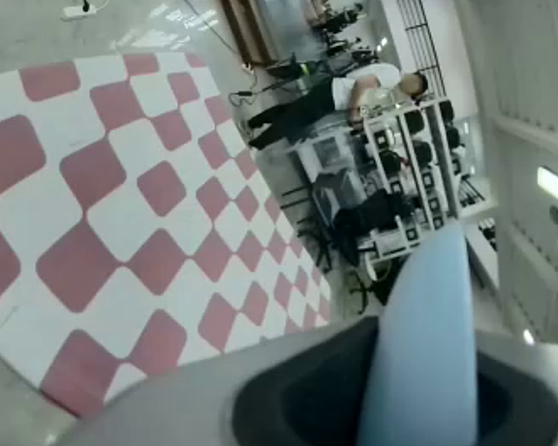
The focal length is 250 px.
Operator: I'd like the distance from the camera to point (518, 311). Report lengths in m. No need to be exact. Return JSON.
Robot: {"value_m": 3.17}
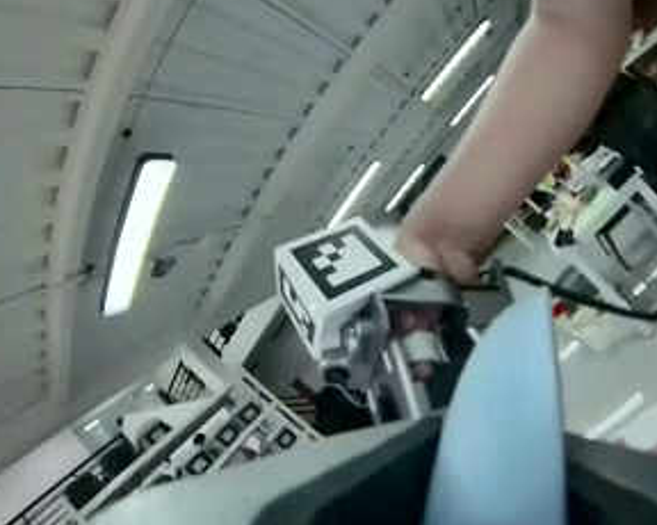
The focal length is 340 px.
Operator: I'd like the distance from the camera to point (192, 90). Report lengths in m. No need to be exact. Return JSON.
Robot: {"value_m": 2.04}
